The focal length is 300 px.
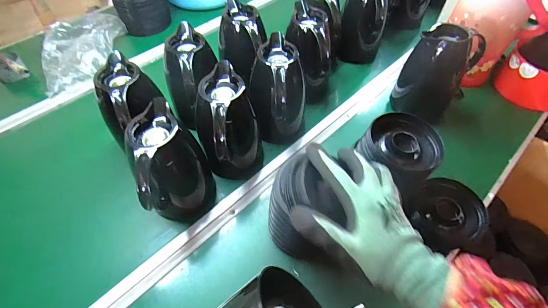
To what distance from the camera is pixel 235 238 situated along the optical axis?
1.796 feet

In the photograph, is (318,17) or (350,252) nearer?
(350,252)

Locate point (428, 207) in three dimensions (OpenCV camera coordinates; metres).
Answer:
(0.278, 0.097, 0.532)

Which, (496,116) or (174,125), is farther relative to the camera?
(496,116)

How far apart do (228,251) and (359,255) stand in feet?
1.04

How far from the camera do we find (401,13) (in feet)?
3.13

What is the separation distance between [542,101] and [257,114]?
2.309 feet

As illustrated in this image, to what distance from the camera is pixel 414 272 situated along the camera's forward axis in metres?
0.26

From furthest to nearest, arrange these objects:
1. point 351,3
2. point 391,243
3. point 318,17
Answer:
point 351,3 > point 318,17 > point 391,243

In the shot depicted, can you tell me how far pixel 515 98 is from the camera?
772 mm

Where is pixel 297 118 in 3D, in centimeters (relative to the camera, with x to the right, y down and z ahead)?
(5.3, -7.9, 66.3)

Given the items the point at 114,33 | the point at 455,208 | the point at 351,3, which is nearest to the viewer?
the point at 455,208

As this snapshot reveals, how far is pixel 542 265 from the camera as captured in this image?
0.81 m

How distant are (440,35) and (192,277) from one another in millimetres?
672

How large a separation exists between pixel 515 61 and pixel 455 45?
27.2 centimetres

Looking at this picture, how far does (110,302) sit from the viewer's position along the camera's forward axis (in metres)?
0.49

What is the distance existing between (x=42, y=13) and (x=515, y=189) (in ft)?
5.95

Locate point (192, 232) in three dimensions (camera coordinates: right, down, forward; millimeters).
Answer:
(-151, 147, 552)

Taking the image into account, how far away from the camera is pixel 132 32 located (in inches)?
37.49

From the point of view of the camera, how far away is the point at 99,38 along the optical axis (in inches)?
32.51

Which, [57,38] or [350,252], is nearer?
[350,252]

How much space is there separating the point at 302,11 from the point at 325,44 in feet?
0.44

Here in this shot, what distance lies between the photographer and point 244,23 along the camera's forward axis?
633 millimetres
